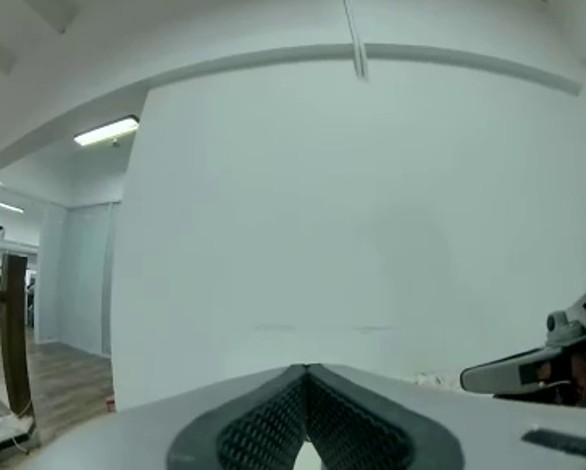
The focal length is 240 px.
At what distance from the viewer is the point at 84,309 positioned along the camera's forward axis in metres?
3.233

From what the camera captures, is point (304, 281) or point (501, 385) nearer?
point (501, 385)

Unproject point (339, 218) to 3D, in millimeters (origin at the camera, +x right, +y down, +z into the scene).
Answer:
(155, -54, 797)

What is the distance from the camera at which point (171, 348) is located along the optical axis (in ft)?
2.612

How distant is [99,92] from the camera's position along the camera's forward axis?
110.2 centimetres

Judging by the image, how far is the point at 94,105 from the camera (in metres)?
1.162

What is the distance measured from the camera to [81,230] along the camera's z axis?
11.457 ft

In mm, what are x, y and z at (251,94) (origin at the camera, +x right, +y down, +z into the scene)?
(-181, -603, 964)

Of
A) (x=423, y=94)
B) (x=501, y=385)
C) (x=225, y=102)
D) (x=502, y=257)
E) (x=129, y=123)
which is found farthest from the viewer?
(x=129, y=123)

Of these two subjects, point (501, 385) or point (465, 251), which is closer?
point (501, 385)

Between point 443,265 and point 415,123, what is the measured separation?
1.775 feet

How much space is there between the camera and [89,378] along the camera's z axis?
90.92 inches

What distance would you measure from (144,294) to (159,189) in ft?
1.405

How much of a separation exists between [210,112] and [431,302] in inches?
44.63

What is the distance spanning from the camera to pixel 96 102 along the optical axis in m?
1.138

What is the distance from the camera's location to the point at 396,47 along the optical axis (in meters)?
0.870

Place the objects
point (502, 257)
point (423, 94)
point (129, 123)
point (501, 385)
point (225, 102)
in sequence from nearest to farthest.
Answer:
point (501, 385)
point (502, 257)
point (423, 94)
point (225, 102)
point (129, 123)

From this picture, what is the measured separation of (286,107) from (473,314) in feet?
3.356

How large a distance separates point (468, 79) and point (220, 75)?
1.133 meters

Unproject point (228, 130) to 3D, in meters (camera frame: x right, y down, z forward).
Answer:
(-0.263, -0.429, 0.941)

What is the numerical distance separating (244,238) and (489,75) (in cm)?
132.3

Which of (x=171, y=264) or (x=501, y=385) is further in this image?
(x=171, y=264)

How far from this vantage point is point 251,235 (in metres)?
0.834
